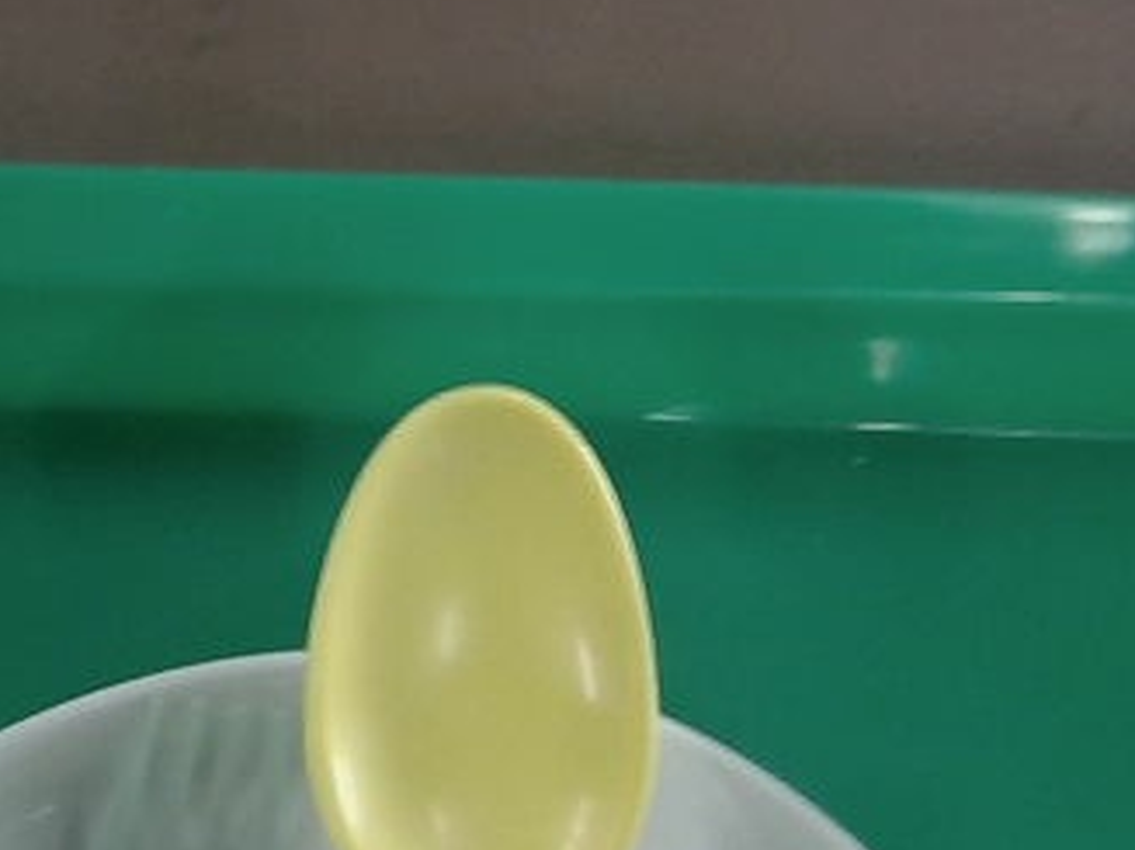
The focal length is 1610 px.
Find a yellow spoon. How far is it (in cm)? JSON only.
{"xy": [480, 650], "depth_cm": 15.5}
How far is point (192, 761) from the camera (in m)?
0.19
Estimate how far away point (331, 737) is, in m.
0.15
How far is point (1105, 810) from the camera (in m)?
0.22
